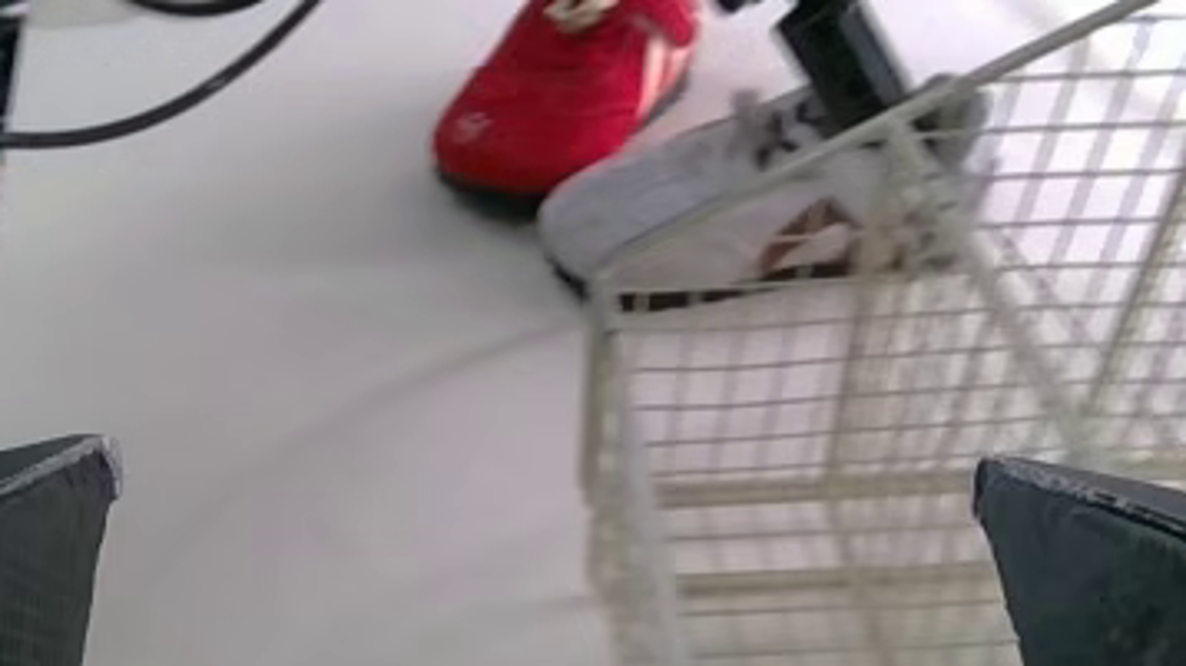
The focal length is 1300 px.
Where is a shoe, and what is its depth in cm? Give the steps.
Pixel: (591, 57)
Edges: (512, 24), (644, 123)
Size in the image = √((644 − 512)² + (123 − 24)²) = 165 px
Physical size ≈ 6.9 cm
Distance from the camera = focal length × physical size ÷ size in the image = 1300 × 6.9 ÷ 165 = 54.4 cm
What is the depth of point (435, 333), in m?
0.447
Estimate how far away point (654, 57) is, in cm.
51.8
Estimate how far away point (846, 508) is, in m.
0.362
